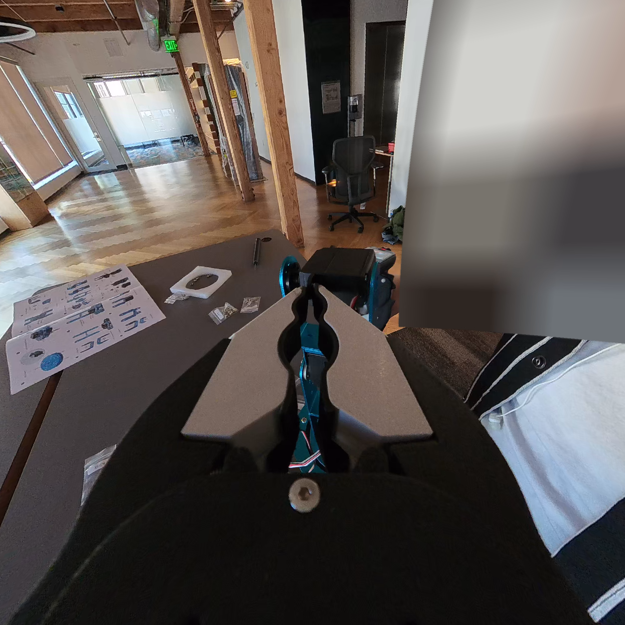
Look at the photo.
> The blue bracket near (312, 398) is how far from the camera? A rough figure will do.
24 cm from the camera.
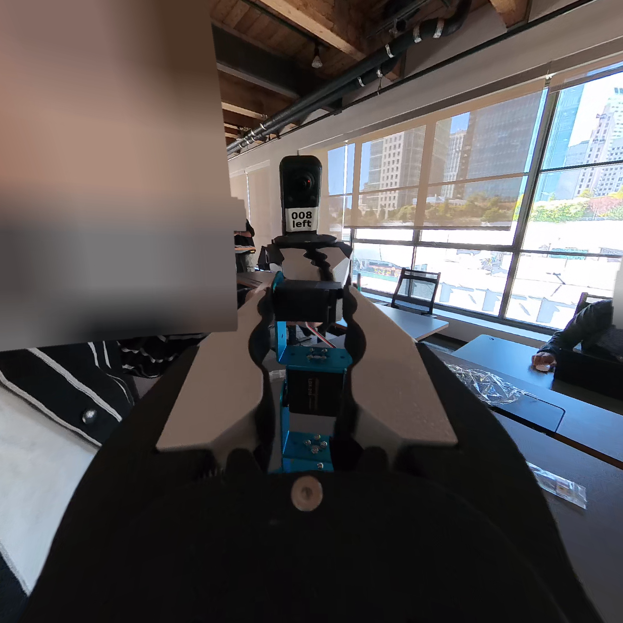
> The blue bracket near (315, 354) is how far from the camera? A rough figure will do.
20 cm from the camera.
